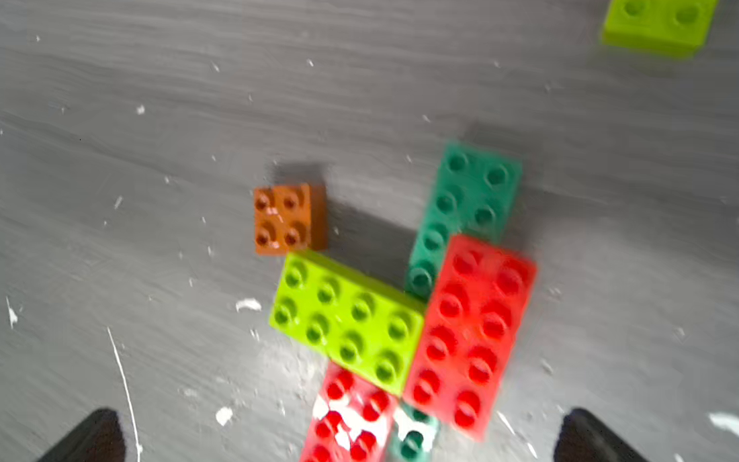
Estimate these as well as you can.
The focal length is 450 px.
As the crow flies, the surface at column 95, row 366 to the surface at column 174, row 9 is 223 mm.
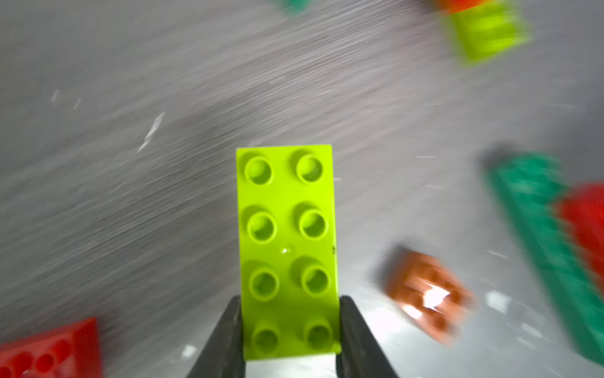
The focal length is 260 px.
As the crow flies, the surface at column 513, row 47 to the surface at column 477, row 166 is 102 mm.
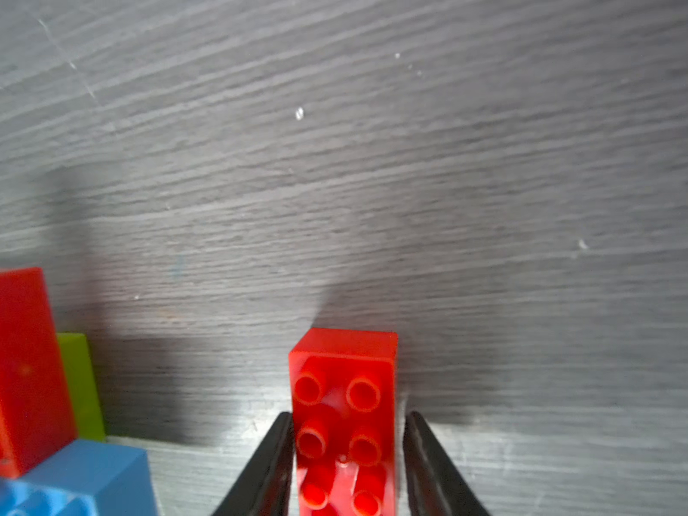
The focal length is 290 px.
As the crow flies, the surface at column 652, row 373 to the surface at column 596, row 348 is 15 mm.
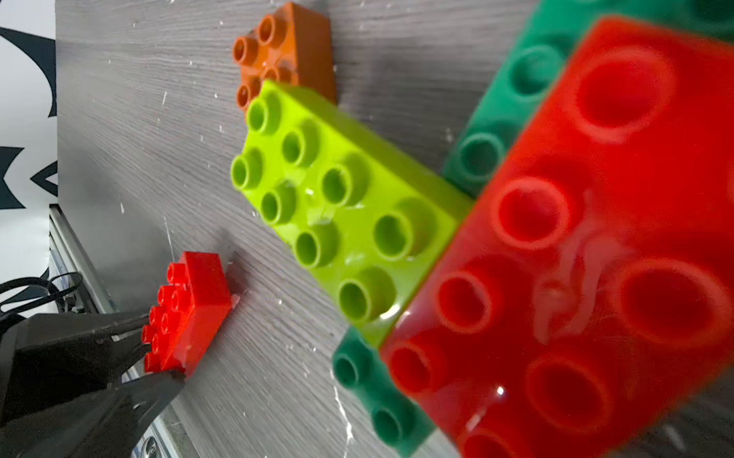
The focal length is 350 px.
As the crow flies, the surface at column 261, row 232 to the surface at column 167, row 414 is 195 mm.
